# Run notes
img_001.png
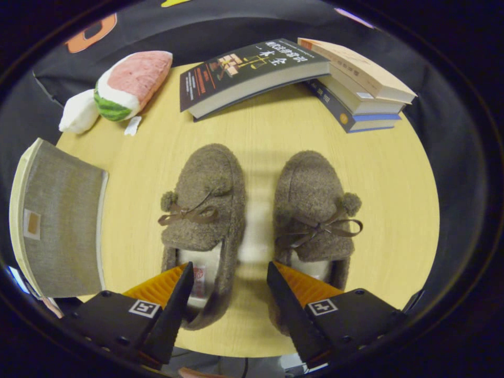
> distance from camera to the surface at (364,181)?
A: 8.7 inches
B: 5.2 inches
A
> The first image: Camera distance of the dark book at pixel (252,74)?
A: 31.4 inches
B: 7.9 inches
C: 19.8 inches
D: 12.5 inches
B
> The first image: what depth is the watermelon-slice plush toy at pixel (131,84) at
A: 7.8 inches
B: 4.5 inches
A
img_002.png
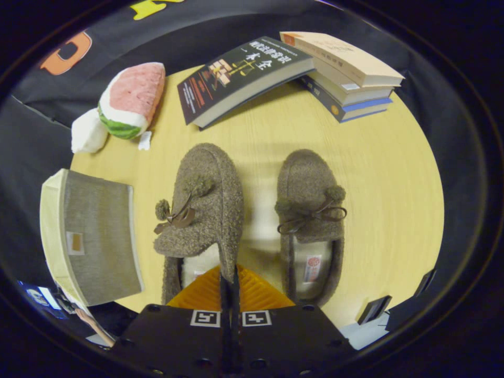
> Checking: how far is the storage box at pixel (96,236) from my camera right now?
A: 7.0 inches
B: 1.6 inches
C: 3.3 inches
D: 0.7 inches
A
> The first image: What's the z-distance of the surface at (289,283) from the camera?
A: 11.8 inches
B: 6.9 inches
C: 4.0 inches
C
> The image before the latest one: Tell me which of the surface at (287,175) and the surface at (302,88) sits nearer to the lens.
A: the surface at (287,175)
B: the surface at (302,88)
A
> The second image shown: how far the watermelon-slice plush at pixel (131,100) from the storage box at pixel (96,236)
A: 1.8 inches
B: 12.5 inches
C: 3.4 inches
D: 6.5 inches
B
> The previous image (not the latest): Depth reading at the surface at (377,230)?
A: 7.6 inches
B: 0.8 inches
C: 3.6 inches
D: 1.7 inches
A
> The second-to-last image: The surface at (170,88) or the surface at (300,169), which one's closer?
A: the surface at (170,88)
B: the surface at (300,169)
B
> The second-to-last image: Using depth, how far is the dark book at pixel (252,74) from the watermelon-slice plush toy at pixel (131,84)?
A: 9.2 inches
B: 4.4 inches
A
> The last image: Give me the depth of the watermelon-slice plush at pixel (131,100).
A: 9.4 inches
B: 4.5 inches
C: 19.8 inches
A
